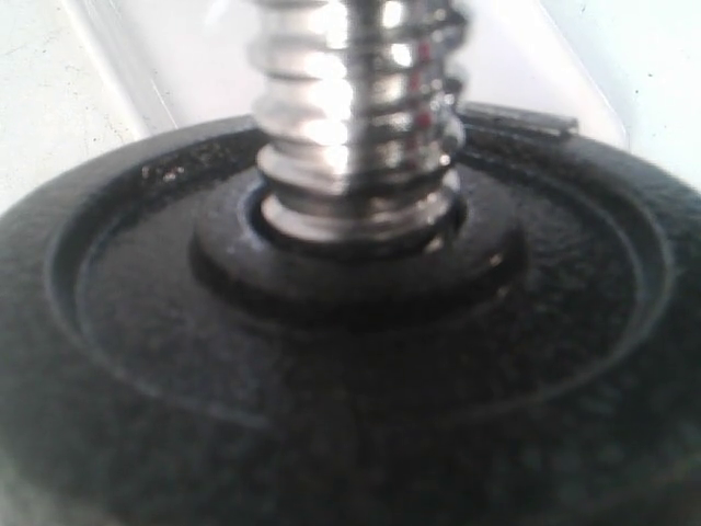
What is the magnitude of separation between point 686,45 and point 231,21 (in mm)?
218

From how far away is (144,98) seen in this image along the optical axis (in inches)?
9.87

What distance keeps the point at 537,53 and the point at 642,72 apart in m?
0.050

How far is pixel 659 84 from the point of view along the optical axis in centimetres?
25.5

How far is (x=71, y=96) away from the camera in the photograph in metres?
0.249

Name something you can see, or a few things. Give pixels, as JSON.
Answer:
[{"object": "thread", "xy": [357, 110]}]

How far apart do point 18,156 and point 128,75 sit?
61 mm

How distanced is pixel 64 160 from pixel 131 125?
0.108ft

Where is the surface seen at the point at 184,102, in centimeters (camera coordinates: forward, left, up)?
(24.9, 7.5, 6.3)

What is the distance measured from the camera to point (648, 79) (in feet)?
0.840

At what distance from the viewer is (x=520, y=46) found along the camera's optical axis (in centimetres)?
25.7

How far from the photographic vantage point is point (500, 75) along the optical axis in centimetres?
25.4

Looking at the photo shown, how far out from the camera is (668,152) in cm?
24.7

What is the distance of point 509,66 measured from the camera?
10.03 inches

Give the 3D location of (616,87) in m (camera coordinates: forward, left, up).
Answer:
(0.255, -0.125, 0.071)
